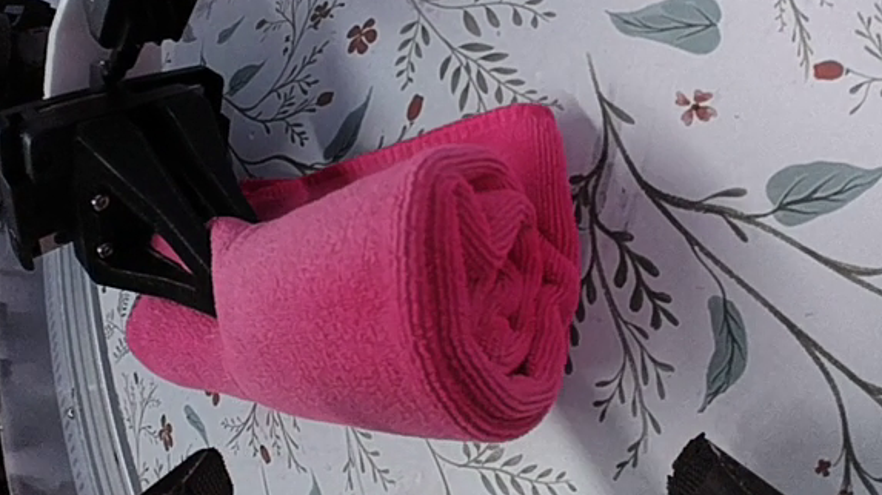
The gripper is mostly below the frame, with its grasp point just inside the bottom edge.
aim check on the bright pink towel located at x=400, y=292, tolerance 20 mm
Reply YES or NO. NO
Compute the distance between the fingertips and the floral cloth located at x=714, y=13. 133 mm
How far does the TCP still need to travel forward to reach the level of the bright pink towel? 12 mm
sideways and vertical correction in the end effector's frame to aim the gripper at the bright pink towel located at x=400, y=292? 9 mm left, then 37 mm up
